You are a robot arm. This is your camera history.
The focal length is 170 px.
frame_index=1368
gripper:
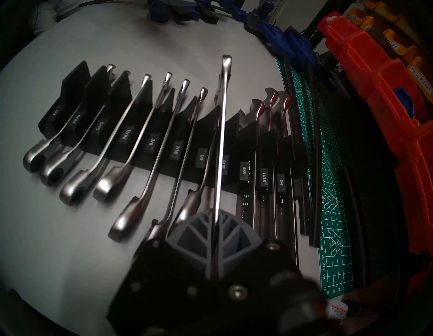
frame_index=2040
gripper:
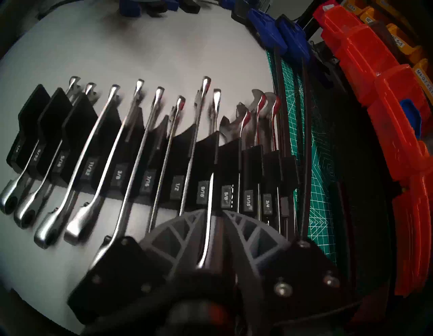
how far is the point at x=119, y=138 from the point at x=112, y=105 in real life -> 3 centimeters
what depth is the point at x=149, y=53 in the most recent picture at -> 18 centimeters
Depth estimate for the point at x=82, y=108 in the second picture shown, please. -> 10 centimeters
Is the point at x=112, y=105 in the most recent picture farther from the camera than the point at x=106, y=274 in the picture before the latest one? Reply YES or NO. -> YES
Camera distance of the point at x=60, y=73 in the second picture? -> 13 centimeters
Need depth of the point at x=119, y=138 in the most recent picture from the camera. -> 12 centimeters
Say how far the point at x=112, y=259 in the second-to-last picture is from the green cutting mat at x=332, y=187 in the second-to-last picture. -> 25 centimeters
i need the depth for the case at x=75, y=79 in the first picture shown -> 10 centimeters
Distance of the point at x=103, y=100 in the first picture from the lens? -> 12 centimeters
